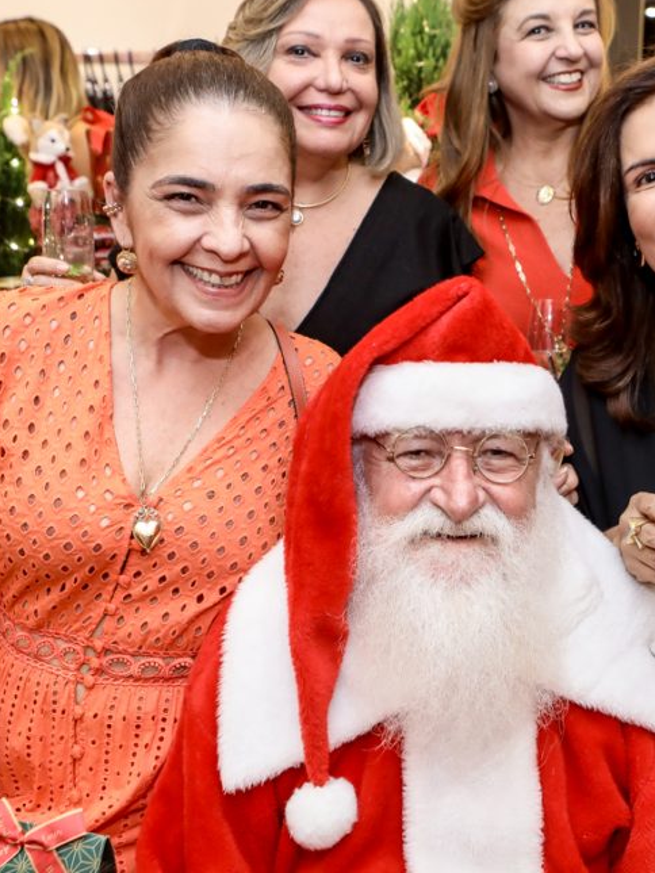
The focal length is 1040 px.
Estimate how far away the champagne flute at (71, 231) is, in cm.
252.1
